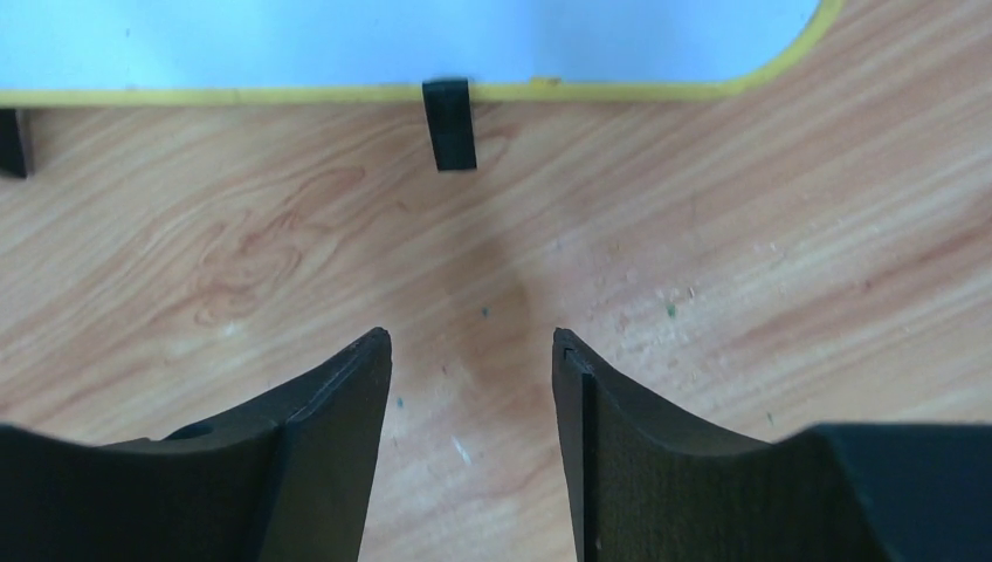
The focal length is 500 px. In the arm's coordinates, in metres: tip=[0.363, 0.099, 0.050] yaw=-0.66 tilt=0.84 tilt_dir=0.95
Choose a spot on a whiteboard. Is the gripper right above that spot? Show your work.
Whiteboard: at (77, 43)
Where the gripper would land: (479, 330)
Offset right in the image ~ -0.106 m
Offset up in the image ~ 0.085 m
Image right, in the arm's axes = (cos(yaw), sin(yaw)) = (cos(-0.66), sin(-0.66)) = (0.790, -0.613)
Image up, in the arm's axes = (-sin(yaw), cos(yaw)) = (0.613, 0.790)
Move = offset right * image right + offset up * image up = -0.106 * (0.790, -0.613) + 0.085 * (0.613, 0.790) = (-0.032, 0.132) m
New position = tip + move = (0.363, 0.099) + (-0.032, 0.132) = (0.331, 0.231) m
Length of the move = sqrt((-0.032)**2 + 0.132**2) = 0.136 m
Lined up (within 0.02 m)? 0.136 >= 0.02, so no
